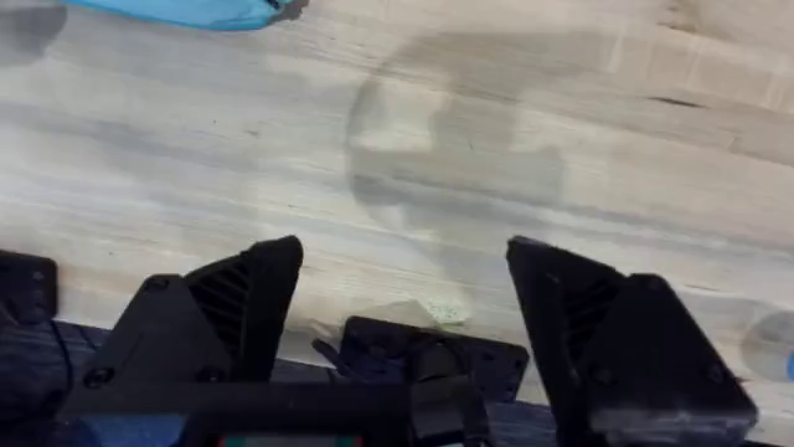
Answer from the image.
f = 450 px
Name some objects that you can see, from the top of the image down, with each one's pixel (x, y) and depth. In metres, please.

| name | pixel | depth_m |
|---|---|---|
| black metal bracket | [27, 283] | 0.450 |
| black metal bracket | [379, 352] | 0.469 |

